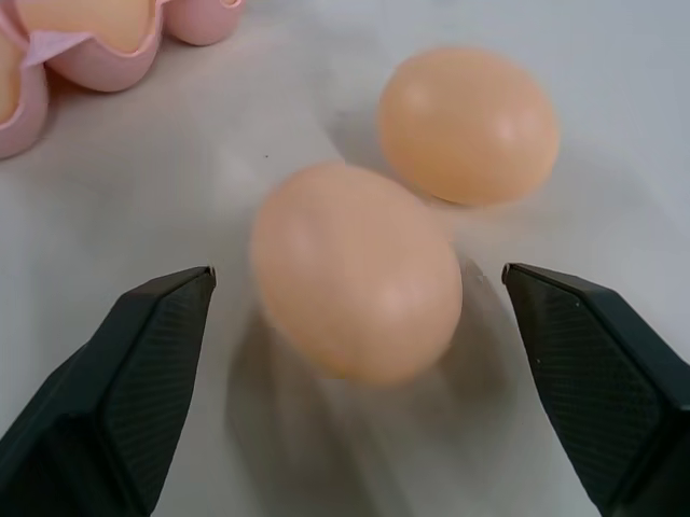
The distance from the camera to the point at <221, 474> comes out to 8.7 cm.
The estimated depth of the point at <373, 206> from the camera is 8.5 cm.
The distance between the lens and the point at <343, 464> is 8.8 cm.
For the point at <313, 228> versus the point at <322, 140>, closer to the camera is the point at <313, 228>.
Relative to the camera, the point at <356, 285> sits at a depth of 7.4 cm.
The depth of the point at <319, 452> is 8.9 cm.
